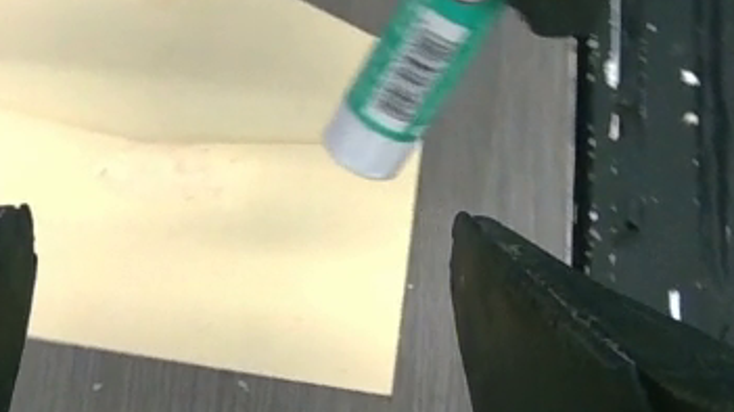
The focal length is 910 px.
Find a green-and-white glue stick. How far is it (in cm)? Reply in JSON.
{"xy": [448, 11], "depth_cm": 17.2}
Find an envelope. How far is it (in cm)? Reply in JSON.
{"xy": [128, 82], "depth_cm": 37.4}
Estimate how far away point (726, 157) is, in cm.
33.6
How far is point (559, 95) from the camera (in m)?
0.353
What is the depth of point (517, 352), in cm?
11.3
